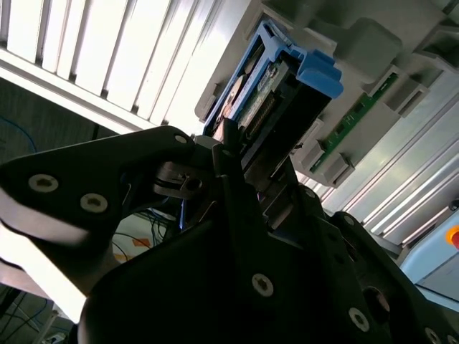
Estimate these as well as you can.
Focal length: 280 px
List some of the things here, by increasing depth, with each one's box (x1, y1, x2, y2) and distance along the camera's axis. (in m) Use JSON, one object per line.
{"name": "green circuit board", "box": [238, 60, 281, 128], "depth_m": 0.145}
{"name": "green circuit board", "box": [310, 73, 398, 173], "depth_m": 0.300}

